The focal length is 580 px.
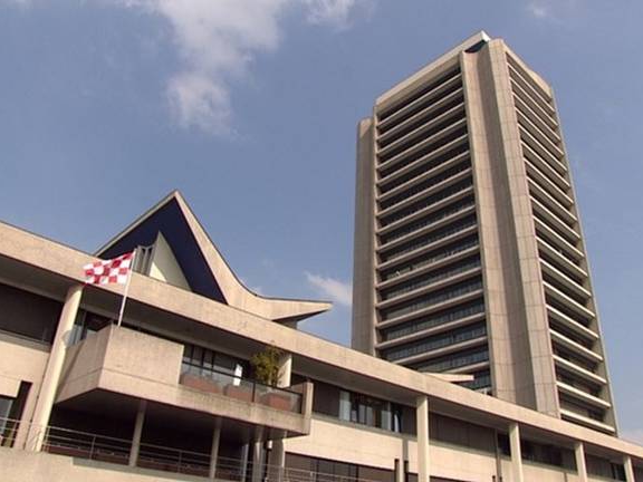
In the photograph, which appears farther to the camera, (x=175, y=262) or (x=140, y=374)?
(x=175, y=262)

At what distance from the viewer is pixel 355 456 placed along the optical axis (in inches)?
1177

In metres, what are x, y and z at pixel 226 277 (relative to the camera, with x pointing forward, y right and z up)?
(33.27, -5.36, -2.05)

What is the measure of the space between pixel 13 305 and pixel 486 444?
95.8 ft

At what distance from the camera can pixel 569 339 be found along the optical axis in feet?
217

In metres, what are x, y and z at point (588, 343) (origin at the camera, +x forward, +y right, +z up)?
(70.75, 33.27, -12.72)

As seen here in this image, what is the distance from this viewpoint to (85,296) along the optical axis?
23.8m

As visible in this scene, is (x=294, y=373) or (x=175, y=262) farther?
(x=175, y=262)

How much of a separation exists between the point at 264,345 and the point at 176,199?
11.7 meters

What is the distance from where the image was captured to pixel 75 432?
72.0ft

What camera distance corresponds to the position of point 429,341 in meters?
71.7

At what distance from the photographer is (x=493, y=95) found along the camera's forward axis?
256 feet

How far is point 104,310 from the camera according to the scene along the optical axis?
2461cm

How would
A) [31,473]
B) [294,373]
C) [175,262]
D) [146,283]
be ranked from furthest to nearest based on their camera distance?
[175,262] > [294,373] > [146,283] > [31,473]

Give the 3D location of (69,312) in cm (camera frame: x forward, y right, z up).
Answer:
(2257, -947, -272)

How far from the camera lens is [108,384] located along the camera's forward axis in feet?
64.3

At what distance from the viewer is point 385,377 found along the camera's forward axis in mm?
30915

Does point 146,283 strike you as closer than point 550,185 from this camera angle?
Yes

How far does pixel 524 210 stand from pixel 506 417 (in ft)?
123

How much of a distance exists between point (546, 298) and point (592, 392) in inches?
512

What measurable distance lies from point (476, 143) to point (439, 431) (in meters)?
49.4

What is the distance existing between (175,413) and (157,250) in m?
14.7

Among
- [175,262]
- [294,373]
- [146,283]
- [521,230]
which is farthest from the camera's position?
[521,230]
